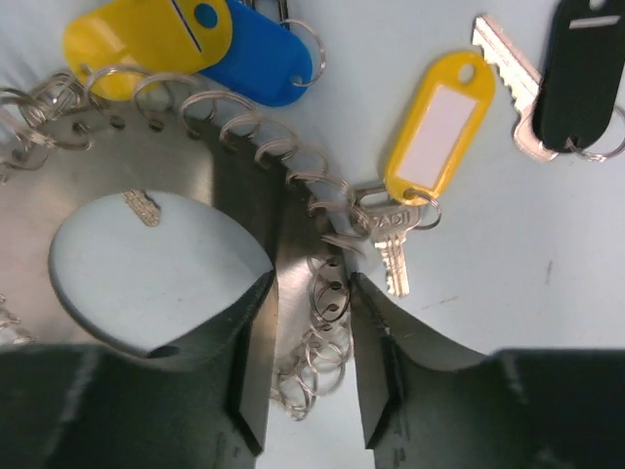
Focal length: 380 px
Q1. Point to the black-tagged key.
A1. (584, 69)

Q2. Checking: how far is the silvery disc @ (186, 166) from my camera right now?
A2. 12.6 centimetres

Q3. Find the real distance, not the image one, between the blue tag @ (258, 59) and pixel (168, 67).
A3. 2.6 centimetres

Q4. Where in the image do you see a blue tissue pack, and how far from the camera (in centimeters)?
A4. not visible

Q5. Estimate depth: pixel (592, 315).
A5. 17.8 centimetres

